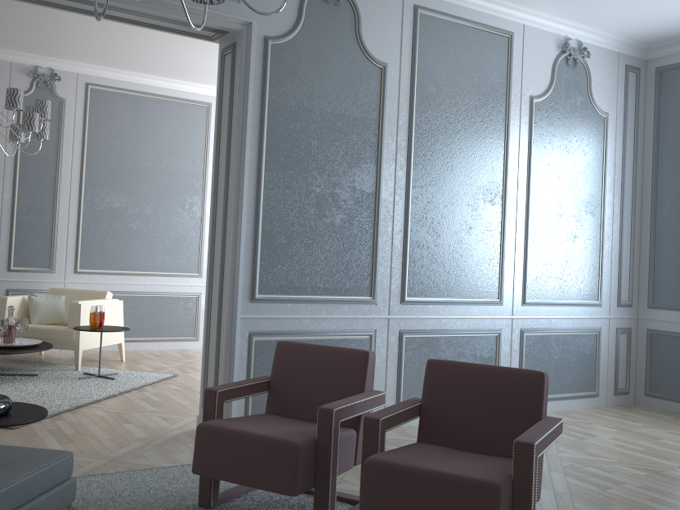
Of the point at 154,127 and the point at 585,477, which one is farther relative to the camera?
the point at 154,127

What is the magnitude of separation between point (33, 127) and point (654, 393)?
16.2 ft

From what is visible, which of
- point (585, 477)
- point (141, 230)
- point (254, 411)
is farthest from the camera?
point (141, 230)

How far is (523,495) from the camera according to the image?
2.20 meters

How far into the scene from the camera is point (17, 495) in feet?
6.23

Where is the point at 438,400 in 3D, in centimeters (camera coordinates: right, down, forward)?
(37, 54, 272)

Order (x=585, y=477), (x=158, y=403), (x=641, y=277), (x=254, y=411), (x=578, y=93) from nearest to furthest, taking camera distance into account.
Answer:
(x=585, y=477), (x=254, y=411), (x=158, y=403), (x=578, y=93), (x=641, y=277)

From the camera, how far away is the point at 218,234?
397 cm

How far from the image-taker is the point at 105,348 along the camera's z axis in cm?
706

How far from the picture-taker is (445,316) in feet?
15.1

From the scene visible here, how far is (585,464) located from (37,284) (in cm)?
509

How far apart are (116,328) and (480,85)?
3.24 metres

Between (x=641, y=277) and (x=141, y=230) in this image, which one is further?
(x=141, y=230)

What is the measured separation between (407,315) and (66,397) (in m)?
2.28

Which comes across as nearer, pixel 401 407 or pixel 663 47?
pixel 401 407

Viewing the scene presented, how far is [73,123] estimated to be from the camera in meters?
6.86

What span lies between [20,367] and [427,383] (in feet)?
13.7

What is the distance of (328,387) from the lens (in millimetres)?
2967

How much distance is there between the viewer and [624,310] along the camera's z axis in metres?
5.54

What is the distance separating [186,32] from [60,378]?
2.87 meters

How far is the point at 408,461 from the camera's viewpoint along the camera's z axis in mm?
2297

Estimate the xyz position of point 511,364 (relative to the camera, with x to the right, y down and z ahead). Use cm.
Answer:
(115, 73, 492)

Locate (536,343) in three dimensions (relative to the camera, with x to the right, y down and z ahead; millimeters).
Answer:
(1357, 611, 5043)
